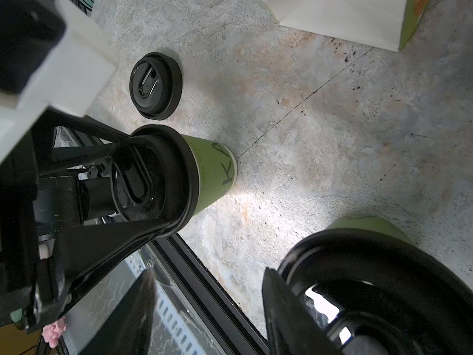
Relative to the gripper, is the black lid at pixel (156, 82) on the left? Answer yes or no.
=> yes
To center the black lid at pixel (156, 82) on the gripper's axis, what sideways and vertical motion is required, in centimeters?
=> 6.6 to the left and 3.5 up
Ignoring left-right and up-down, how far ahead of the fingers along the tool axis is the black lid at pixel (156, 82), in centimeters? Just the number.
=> 25.0
